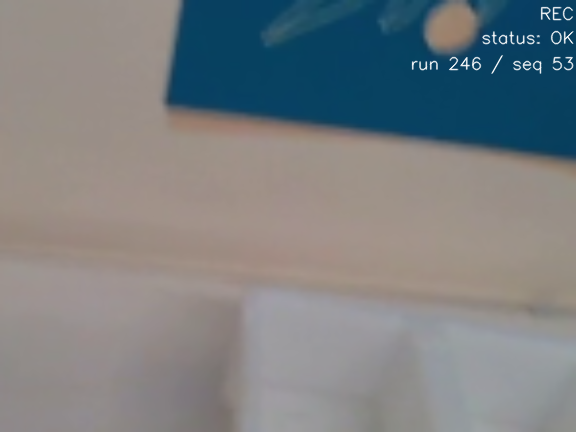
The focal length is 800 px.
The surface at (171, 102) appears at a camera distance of 581 millimeters.
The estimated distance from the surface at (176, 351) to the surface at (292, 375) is 83 millimeters.
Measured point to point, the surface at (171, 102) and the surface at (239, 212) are 108 millimeters apart.
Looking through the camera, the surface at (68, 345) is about 534 millimeters away.
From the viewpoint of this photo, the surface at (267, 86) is 588 millimeters away.
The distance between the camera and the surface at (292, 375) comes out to 549 millimeters.
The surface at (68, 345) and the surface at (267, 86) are 231 millimeters apart.
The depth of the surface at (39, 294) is 569 millimeters.
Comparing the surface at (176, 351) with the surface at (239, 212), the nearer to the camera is the surface at (176, 351).
